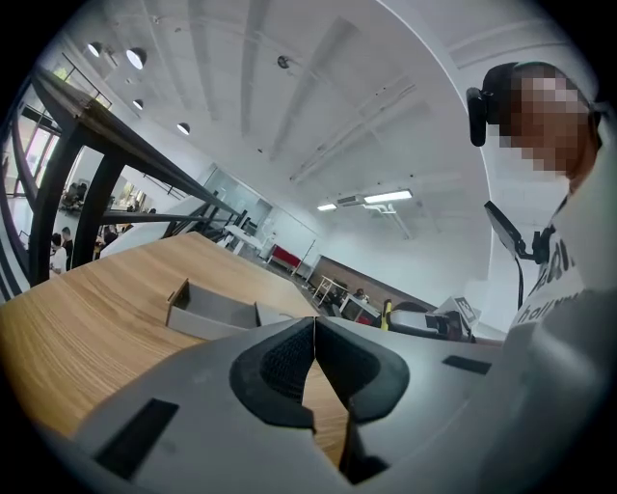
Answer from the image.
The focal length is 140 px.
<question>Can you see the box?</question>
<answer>Yes</answer>
